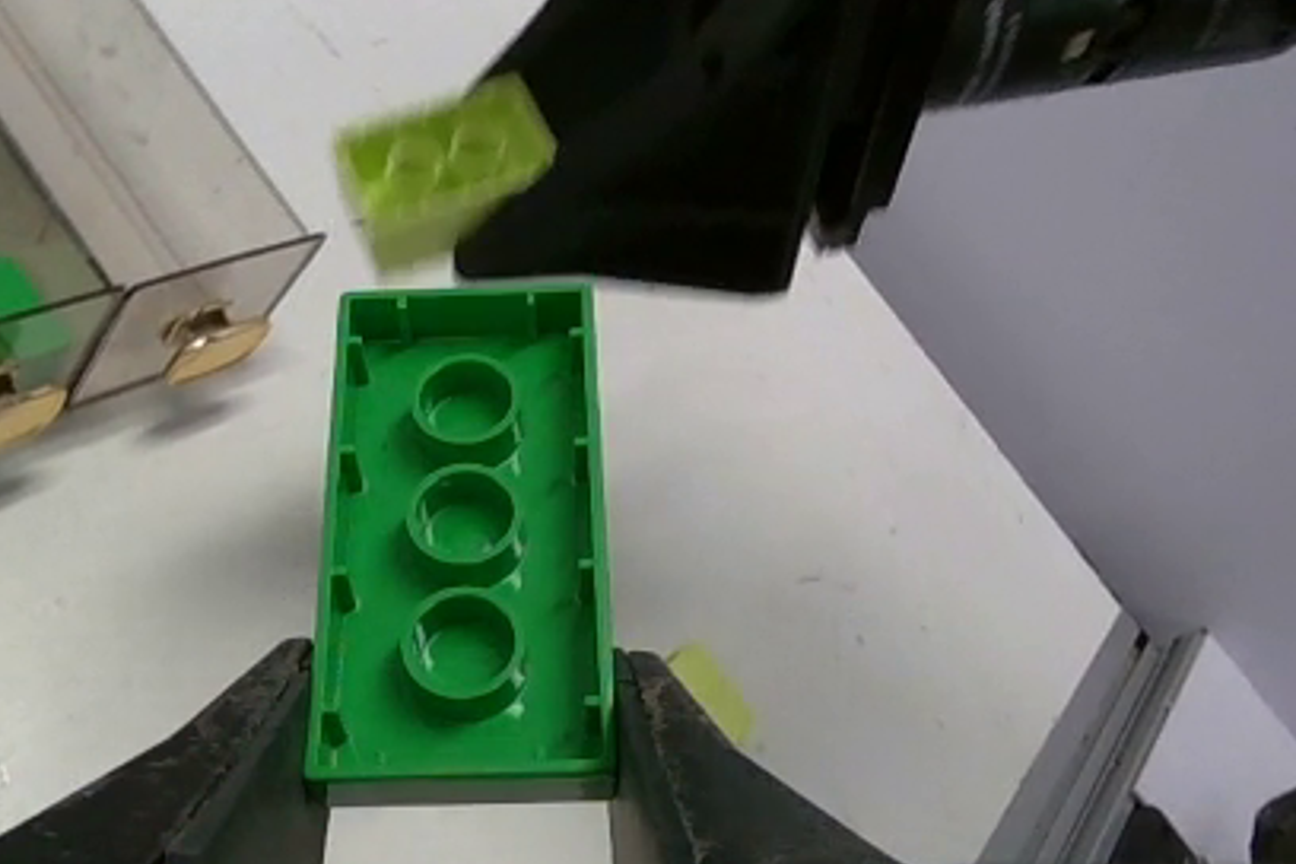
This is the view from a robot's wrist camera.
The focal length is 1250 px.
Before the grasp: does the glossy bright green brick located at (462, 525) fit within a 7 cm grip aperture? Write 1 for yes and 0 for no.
1

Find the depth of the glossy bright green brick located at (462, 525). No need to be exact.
Roughly 15 cm.

